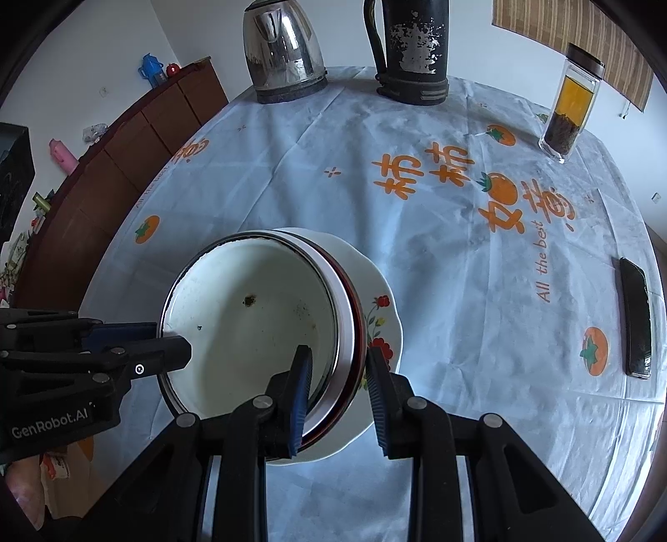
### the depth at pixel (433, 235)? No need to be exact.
23 centimeters

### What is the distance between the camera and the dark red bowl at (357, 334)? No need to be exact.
11 centimeters

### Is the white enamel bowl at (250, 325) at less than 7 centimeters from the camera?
No

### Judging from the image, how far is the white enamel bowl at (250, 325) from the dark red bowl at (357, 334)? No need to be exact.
8 centimeters

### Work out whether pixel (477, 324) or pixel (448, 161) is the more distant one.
Pixel (448, 161)

